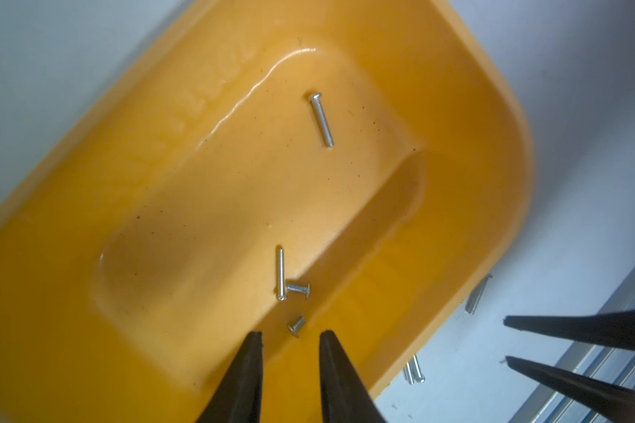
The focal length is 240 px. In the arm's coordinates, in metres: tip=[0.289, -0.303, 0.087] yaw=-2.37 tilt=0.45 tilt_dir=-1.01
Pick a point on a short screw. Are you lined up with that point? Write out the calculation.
Short screw: pixel (297, 324)
Going straight down, the gripper lands at: (283, 282)
Error right in the picture ≈ 0.009 m
Error up in the picture ≈ -0.028 m
Picture right, in the arm's axes = (cos(yaw), sin(yaw)) = (cos(-2.37), sin(-2.37)) = (-0.717, -0.697)
Picture up, in the arm's axes = (-sin(yaw), cos(yaw)) = (0.697, -0.717)
Move = error right · picture right + error up · picture up = 0.009 · (-0.717, -0.697) + (-0.028) · (0.697, -0.717) = (-0.026, 0.014) m
Goal = tip + move = (0.289, -0.303) + (-0.026, 0.014) = (0.263, -0.289) m
Distance to move = √((-0.026)² + 0.014²) = 0.030 m
Lined up (within 0.02 m)? 0.030 ≥ 0.02, so no
